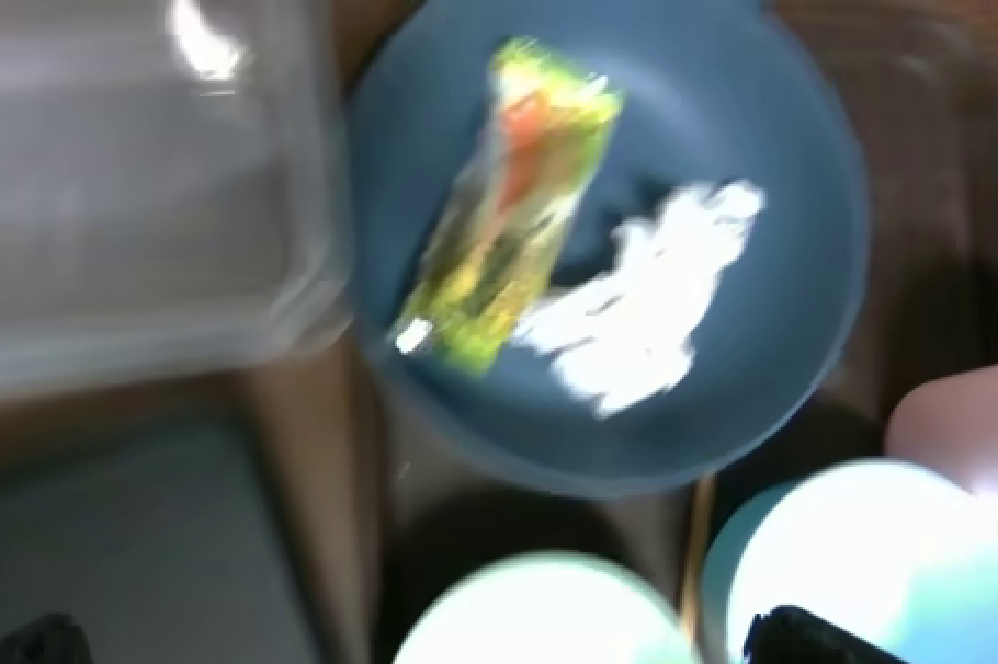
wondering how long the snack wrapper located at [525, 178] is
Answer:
Roughly 5.1 inches.
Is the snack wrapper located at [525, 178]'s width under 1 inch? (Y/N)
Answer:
N.
